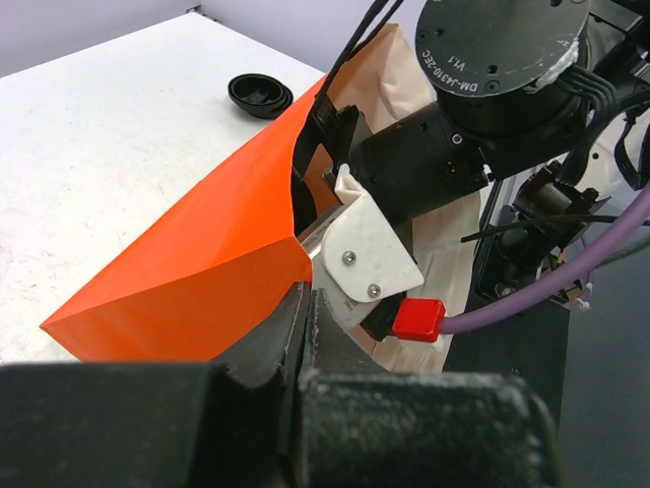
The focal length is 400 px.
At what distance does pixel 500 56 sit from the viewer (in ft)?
0.441

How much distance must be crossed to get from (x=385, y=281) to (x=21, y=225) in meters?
0.436

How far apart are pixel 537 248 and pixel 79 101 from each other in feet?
2.174

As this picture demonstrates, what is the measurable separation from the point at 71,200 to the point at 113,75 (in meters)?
0.281

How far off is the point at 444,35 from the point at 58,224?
44.7 cm

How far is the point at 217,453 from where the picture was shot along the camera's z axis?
3.9cm

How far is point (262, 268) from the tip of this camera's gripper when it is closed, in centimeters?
2.1

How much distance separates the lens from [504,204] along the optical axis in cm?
62.2

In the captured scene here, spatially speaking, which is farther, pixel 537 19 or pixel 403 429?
pixel 537 19

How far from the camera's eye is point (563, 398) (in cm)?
43.4

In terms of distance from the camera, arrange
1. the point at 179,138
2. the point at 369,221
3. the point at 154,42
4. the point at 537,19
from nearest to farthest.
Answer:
the point at 537,19, the point at 369,221, the point at 179,138, the point at 154,42

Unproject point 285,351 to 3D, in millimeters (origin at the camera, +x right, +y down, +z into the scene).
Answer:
(-8, 22, 85)

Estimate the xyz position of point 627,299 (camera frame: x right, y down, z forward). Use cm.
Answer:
(42.8, 7.1, 55.5)

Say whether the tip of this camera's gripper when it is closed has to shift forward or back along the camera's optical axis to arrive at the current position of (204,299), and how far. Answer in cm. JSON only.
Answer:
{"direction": "forward", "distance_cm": 2.9}

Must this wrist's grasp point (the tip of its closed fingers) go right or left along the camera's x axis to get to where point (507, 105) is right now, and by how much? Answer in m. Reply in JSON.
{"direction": "right", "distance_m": 0.072}

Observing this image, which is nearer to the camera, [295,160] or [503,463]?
[503,463]

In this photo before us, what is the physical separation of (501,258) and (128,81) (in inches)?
24.48

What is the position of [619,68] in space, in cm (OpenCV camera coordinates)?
(14.1, -8.5, 18.7)

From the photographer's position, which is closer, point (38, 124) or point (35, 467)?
point (35, 467)

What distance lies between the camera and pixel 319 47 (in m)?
0.806

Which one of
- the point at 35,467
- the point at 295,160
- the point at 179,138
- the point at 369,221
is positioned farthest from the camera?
the point at 179,138

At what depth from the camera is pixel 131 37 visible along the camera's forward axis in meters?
0.717

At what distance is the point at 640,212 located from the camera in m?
0.135

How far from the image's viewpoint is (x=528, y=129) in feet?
0.558

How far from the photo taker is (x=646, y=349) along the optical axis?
503 millimetres

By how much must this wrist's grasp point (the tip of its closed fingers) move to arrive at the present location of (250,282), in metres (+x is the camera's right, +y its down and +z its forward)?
(-0.024, -0.004, 0.011)

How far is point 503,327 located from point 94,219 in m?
0.493
